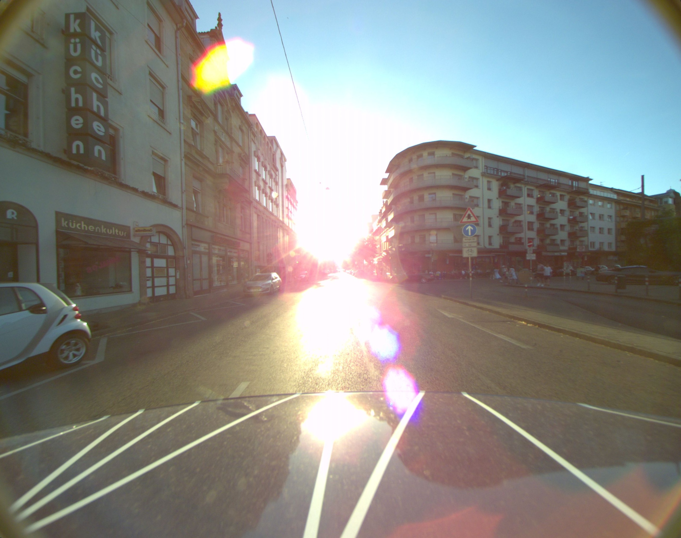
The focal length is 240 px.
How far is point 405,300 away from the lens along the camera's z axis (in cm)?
1237

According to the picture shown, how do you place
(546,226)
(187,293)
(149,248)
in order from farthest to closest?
(546,226) → (187,293) → (149,248)

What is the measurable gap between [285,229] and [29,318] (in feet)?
122

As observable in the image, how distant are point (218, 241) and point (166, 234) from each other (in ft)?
16.8

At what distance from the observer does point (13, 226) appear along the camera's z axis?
7138mm

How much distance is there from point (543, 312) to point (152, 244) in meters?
16.9

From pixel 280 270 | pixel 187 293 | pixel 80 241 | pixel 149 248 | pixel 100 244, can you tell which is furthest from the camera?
pixel 280 270

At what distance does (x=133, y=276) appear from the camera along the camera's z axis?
414 inches

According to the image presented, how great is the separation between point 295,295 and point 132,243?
8.51 metres

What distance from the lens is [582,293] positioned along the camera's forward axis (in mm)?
14160

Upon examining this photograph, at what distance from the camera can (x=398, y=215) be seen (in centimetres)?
3577

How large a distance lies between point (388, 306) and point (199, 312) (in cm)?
841

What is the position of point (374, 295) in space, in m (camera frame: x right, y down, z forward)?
(1.94, 1.43, 14.36)

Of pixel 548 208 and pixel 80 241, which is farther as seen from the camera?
pixel 548 208

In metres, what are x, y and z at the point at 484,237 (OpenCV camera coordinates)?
(21.03, -5.03, 35.31)

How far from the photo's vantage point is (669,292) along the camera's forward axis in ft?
42.4

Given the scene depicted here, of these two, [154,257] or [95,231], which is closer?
[95,231]

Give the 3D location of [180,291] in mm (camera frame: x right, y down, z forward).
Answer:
(-9131, 1110, 13520)

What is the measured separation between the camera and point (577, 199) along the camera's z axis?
46.5 meters

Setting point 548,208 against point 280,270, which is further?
point 548,208

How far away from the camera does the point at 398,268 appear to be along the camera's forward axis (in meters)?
41.6

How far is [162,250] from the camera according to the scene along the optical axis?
41.3 feet

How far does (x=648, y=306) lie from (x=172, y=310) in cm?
1988
